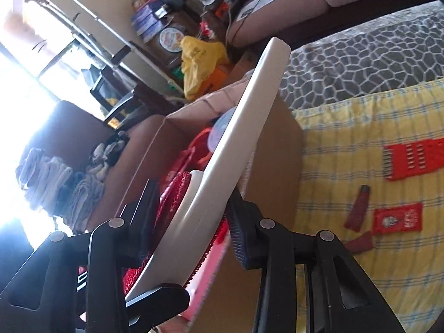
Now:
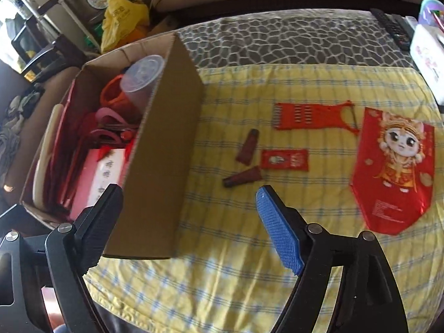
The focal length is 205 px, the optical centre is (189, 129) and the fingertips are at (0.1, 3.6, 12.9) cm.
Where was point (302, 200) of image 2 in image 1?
[412, 267]
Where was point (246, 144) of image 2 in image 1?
[356, 204]
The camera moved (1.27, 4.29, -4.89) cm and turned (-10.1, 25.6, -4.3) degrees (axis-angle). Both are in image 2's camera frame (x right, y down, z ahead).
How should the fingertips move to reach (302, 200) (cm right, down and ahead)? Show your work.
Same point in image 1: (412, 267)
Lens distortion: too large to triangulate
Depth ≈ 23.6 cm
Right of the camera ≈ 15.4 cm
Down from the camera ≈ 9.6 cm
From the fingertips = (right, down, depth) - fingertips = (15.4, 9.6, 23.6) - (0.1, 3.6, 12.9) = (15.3, 6.0, 10.7) cm
Would the fingertips close on that exact spot? no
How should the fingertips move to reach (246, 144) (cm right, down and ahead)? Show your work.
Same point in image 1: (356, 204)
Lens distortion: too large to triangulate
Depth ≈ 30.7 cm
Right of the camera ≈ 8.7 cm
Down from the camera ≈ 2.2 cm
From the fingertips = (right, down, depth) - fingertips = (8.7, 2.2, 30.7) - (0.1, 3.6, 12.9) = (8.6, -1.4, 17.8) cm
Would the fingertips close on that exact spot? no
